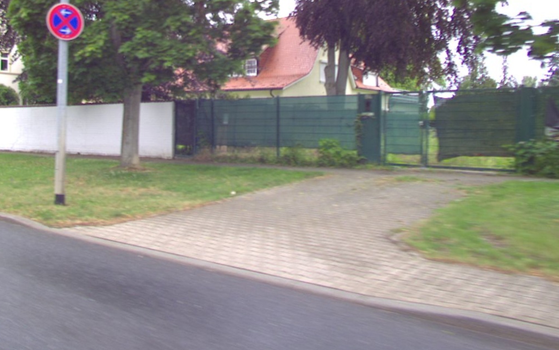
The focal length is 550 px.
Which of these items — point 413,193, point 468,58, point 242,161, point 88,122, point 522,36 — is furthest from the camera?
point 468,58

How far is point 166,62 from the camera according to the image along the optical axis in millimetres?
10141

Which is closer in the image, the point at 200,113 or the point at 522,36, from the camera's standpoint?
the point at 522,36

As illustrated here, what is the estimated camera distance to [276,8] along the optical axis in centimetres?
1226

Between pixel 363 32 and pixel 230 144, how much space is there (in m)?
16.0

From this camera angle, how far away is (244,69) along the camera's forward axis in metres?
11.0

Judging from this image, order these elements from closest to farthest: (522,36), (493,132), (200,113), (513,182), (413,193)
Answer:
(522,36) < (413,193) < (513,182) < (493,132) < (200,113)

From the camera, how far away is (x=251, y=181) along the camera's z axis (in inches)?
478

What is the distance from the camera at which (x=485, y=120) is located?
1286 centimetres

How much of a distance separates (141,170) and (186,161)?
4969 millimetres

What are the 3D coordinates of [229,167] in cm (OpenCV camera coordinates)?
(-143, -21, 1541)

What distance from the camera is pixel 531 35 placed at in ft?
23.6

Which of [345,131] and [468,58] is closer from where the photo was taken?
[345,131]

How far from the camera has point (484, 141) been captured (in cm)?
1287

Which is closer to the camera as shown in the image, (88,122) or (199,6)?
(199,6)

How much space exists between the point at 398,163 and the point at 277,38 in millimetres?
5423

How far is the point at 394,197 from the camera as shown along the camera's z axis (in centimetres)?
947

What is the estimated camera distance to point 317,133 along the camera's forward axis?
1518 cm

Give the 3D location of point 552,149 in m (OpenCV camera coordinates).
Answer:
(5.49, -0.55, 11.88)

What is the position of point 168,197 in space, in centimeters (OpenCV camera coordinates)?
(-206, 41, 1005)

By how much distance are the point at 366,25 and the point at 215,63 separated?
20924 millimetres

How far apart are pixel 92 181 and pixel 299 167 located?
5.61 metres

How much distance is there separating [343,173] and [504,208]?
498cm
